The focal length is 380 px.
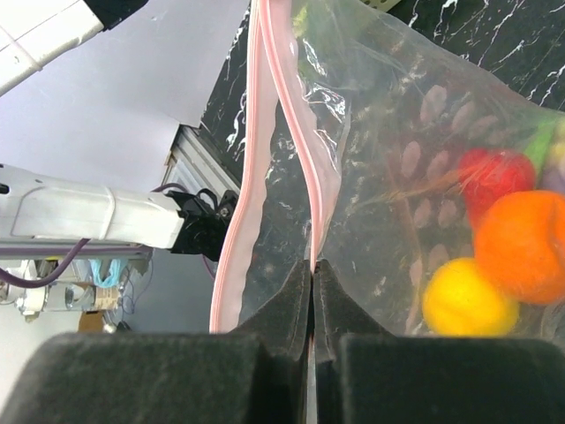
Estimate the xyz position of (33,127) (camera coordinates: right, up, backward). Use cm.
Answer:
(-41.6, 14.2, -68.0)

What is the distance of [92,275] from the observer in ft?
2.975

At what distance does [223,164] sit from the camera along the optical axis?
2.329 feet

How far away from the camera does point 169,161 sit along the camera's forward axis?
2.805 feet

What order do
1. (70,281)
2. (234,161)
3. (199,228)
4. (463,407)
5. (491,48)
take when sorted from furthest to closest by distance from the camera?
(70,281) → (234,161) → (199,228) → (491,48) → (463,407)

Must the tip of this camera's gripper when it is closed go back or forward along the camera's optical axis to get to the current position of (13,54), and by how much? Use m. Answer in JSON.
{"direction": "forward", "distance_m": 0.192}

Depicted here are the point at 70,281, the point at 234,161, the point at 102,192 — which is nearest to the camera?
the point at 102,192

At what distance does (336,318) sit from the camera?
0.086 meters

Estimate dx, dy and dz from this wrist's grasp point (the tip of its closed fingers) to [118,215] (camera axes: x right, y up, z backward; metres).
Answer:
(-0.206, 0.016, -0.326)

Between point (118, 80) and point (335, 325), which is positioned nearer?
point (335, 325)

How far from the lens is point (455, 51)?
40.2 centimetres

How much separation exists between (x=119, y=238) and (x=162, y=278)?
36.4 centimetres

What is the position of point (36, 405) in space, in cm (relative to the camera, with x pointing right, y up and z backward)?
(-1.9, -1.5, -3.1)

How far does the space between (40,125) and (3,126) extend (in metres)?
0.049

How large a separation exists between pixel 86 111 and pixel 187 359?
2.552 ft

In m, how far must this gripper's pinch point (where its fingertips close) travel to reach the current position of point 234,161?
0.556

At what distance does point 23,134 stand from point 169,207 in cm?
35.8

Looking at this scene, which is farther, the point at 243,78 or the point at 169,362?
the point at 243,78

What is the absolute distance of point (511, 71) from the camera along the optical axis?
0.358 meters

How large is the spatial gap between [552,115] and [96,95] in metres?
0.690

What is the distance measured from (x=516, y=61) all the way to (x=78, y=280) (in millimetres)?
970

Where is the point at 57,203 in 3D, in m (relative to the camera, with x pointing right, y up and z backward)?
(-0.241, 0.009, -0.434)

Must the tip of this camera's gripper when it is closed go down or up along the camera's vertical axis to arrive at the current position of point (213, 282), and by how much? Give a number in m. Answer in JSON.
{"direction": "down", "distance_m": 0.105}

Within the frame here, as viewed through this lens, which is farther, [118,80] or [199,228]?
[118,80]

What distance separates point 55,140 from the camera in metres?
0.710

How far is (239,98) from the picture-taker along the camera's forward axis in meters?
0.687

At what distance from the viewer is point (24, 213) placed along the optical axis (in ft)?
1.367
